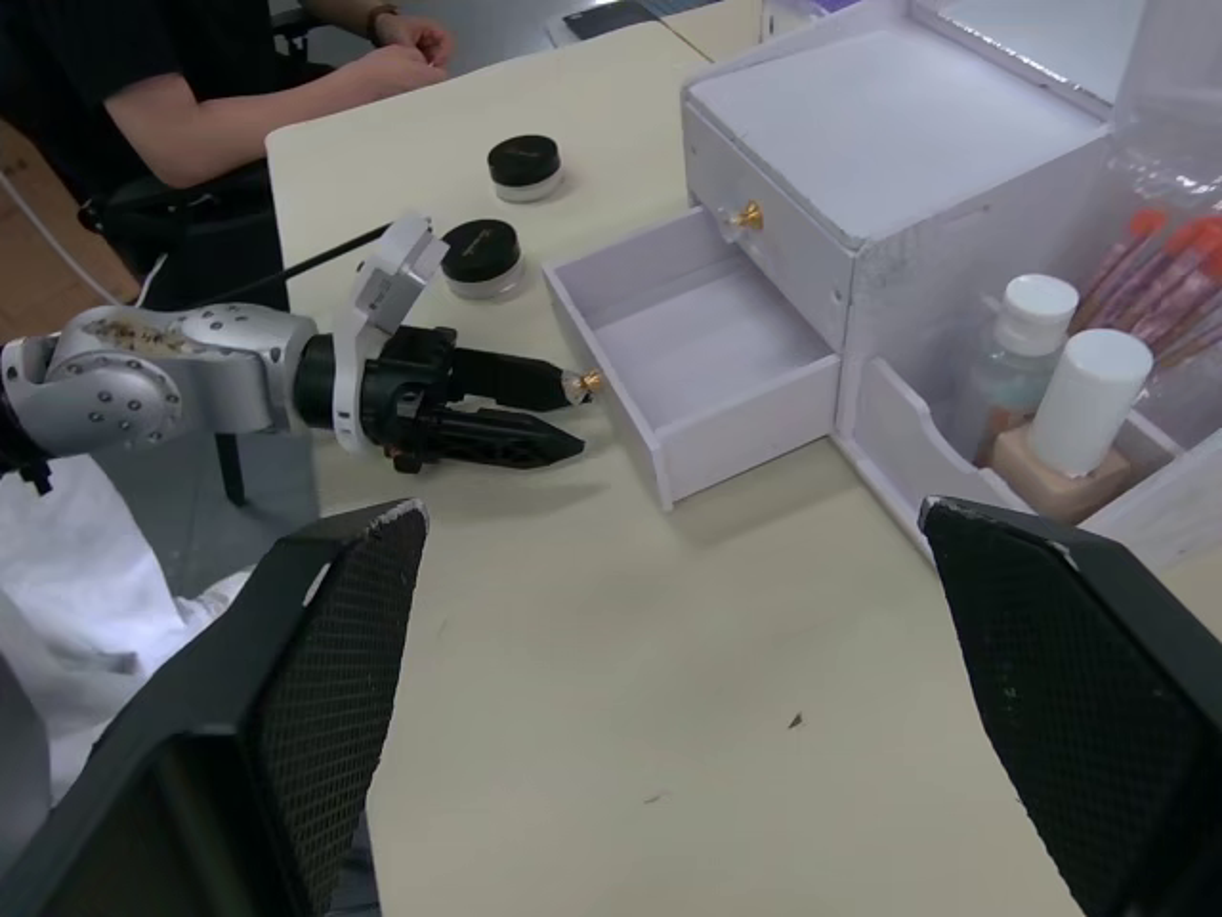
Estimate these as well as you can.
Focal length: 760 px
[request] Measure the white cap located at (x=1104, y=363) for me, longest side. Report lengths in inches.
[reply] About 1.9 inches
[request] Camera distance of the white cap located at (x=1104, y=363) (inches)?
[reply] About 8.7 inches
[request] Looking at this photo, what's the depth of the beige bottle (inches)?
[reply] About 9.7 inches
